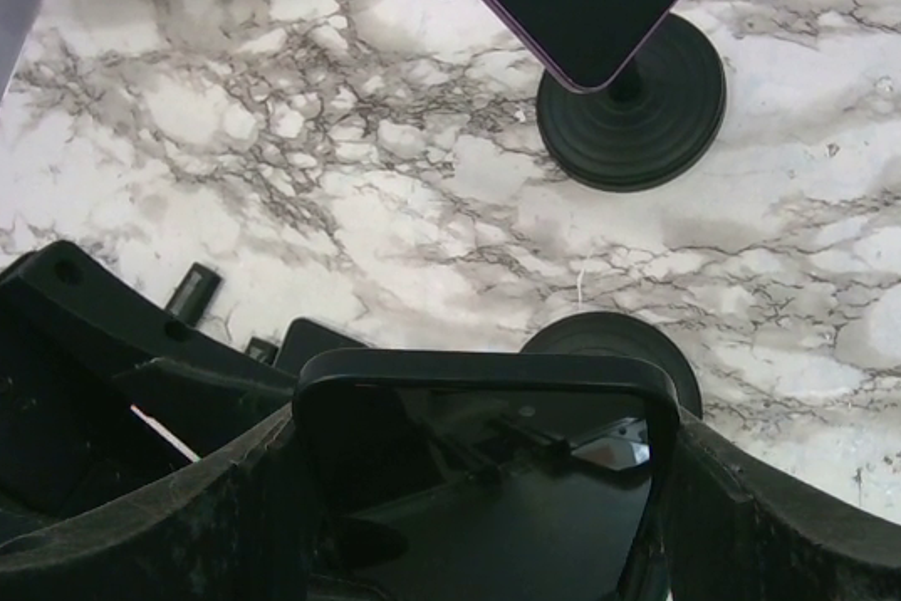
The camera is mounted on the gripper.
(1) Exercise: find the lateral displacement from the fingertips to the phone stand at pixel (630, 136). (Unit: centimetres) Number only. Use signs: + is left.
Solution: -7.5
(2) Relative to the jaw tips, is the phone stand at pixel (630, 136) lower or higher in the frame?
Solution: higher
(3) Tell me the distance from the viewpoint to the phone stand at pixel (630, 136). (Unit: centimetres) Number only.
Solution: 38.1
